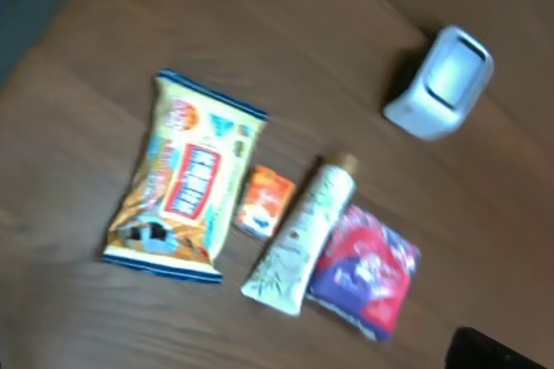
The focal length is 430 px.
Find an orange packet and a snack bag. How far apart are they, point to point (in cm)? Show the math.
Orange packet: at (269, 191), depth: about 50.9 cm
Snack bag: at (167, 231), depth: about 47.6 cm
Difference across the image: about 12.7 cm
Depth difference = 50.9 - 47.6 = 3.3 cm
Distance = sqrt(difference across the image^2 + depth difference^2) = sqrt(12.7^2 + 3.3^2) = 13.1 cm
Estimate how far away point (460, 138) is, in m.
0.665
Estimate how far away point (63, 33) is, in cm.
46.5
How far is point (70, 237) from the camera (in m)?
0.452
